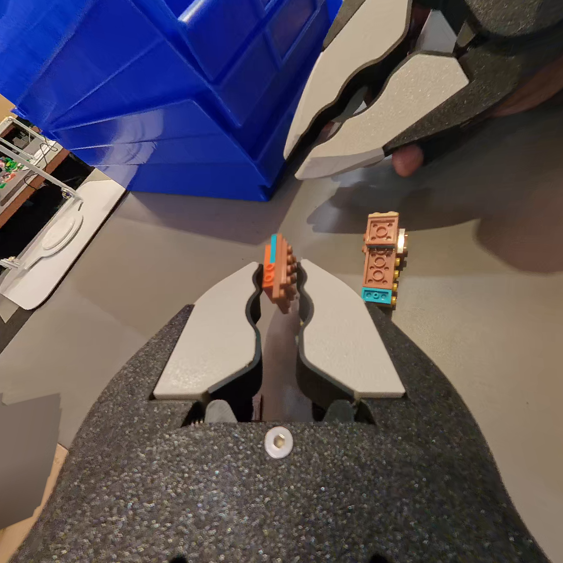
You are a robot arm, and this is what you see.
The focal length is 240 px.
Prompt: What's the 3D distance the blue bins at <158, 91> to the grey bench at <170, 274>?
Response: 14.7 cm

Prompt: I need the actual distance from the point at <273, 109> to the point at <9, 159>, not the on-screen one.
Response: 209.9 cm

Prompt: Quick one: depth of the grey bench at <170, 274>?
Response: 23.7 cm

